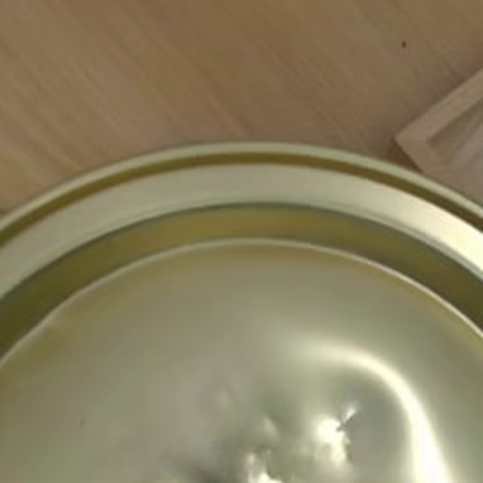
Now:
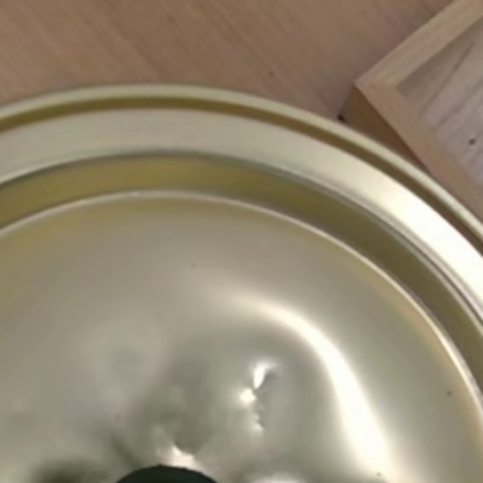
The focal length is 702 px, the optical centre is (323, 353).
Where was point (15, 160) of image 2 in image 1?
[151, 197]
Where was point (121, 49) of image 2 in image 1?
[216, 110]
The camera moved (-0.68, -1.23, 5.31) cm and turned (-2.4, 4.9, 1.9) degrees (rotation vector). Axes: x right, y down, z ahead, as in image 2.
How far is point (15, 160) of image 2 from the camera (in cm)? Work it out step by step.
Match in image 1: (151, 197)
Lens distortion: small
Without the rotation = (151, 197) rotated by (2.4, -4.9, -1.9) degrees = (78, 168)
Shift in x = 78 - 15 = 63 px
Pixels from centre = 78 - 323 = -245 px
Depth = (focal length * move right - pixels from centre * move ahead) / shift = (702 * (-0.68) - (-245) * 5.31) / 63 = (-477.36 - (-1300.95)) / 63 = 823.59 / 63 = 13.1 cm
